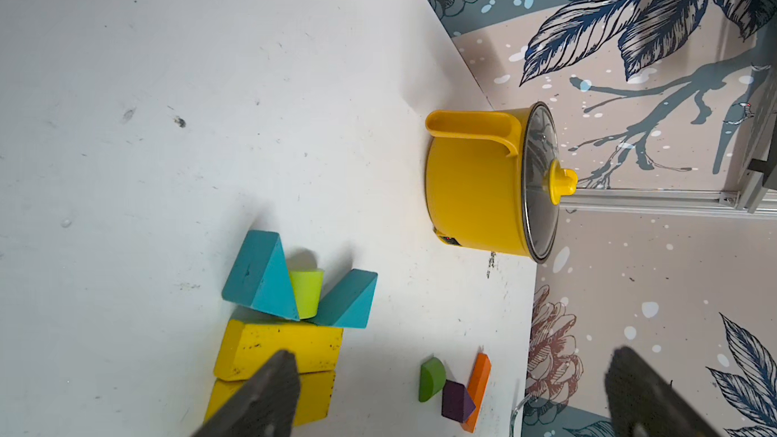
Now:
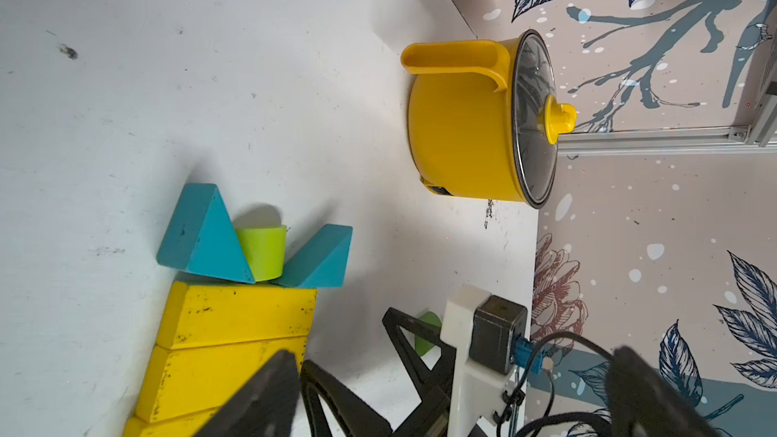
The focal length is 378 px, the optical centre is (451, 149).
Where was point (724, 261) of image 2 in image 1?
[716, 323]
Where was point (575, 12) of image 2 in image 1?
[577, 81]
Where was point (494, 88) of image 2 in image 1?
[506, 154]
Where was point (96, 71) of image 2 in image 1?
[196, 136]
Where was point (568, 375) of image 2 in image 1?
[562, 433]
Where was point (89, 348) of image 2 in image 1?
[166, 370]
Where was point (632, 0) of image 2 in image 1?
[629, 75]
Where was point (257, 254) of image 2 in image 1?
[299, 294]
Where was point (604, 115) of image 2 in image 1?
[602, 173]
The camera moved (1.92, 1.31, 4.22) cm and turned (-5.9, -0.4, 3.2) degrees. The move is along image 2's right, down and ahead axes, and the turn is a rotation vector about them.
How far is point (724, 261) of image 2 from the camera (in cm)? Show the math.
Match in image 1: (716, 323)
Lens distortion: small, but non-square pixels can throw off triangulation
Depth by eye ≈ 70.9 cm
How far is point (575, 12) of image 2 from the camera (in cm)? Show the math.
Match in image 1: (577, 81)
Lens distortion: small, but non-square pixels can throw off triangulation
Depth by eye ≈ 54.8 cm
